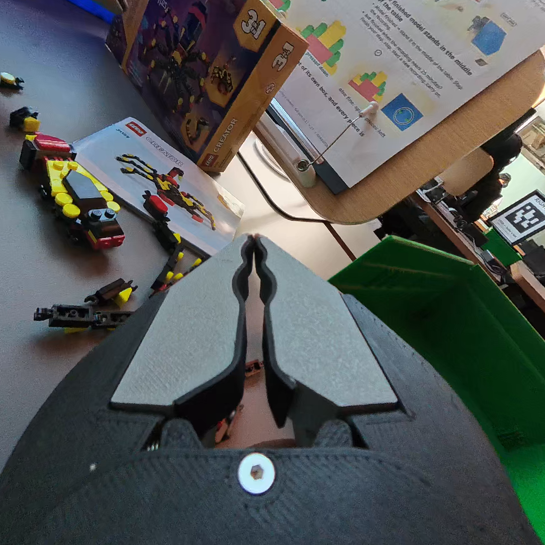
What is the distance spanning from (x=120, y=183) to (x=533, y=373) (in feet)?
1.53

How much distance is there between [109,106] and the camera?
263 millimetres

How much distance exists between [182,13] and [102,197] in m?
0.21

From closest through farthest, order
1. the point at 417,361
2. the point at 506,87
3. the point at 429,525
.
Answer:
the point at 429,525
the point at 417,361
the point at 506,87

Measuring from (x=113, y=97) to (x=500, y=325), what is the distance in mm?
495

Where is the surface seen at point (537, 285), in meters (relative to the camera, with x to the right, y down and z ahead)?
(1.321, 0.056, 1.615)

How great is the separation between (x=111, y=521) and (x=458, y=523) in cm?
5.1

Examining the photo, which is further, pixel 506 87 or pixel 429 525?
pixel 506 87

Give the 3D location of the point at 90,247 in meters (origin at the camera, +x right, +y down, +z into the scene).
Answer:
(-0.108, -0.015, 0.170)

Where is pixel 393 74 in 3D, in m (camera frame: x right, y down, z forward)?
(0.114, -0.191, 0.293)

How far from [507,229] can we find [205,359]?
8.176ft

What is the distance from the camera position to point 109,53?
319 mm

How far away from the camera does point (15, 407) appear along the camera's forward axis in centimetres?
11.1

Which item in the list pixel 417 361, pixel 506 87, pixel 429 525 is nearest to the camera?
pixel 429 525

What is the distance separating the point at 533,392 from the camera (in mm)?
365

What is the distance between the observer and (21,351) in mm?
122

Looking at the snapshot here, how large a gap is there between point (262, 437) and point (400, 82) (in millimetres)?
325

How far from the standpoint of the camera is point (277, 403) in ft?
0.25

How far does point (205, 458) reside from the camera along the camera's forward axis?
0.170 feet

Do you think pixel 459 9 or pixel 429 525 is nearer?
pixel 429 525

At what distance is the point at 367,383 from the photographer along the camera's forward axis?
0.234 feet

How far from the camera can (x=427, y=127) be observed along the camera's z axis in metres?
0.28
